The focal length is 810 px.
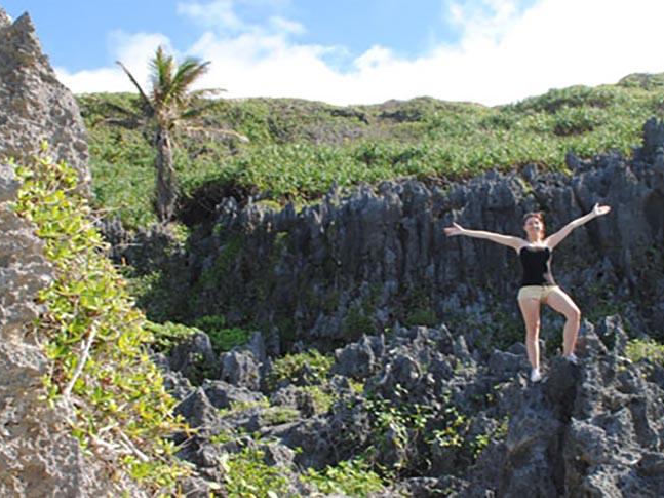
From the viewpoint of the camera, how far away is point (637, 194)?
13103mm

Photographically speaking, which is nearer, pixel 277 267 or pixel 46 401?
pixel 46 401

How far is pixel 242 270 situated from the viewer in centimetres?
1588

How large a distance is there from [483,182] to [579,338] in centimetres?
776

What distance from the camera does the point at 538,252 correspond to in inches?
264

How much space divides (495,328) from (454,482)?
21.9 feet

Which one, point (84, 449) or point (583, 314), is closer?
point (84, 449)

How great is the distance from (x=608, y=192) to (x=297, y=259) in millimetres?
5594

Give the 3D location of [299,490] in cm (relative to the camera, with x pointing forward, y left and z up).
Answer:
(501, 20, -149)

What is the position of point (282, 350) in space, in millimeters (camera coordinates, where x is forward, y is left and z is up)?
(14048, 853, -1759)

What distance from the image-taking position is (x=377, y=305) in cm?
1380

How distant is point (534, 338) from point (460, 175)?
471 inches

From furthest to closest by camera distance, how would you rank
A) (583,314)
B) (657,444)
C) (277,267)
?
(277,267) → (583,314) → (657,444)

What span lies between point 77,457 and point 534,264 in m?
4.65

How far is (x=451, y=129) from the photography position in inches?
1157

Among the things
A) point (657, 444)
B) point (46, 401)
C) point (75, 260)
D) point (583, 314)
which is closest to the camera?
point (46, 401)

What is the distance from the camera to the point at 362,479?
651 cm

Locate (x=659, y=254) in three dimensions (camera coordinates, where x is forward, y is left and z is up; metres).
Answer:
(12.85, -5.16, -0.08)

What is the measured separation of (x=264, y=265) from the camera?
15568 millimetres

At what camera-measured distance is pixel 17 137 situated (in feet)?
11.8

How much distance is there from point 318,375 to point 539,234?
4.98 metres

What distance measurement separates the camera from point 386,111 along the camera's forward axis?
38.0 metres

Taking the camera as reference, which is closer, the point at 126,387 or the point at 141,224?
the point at 126,387
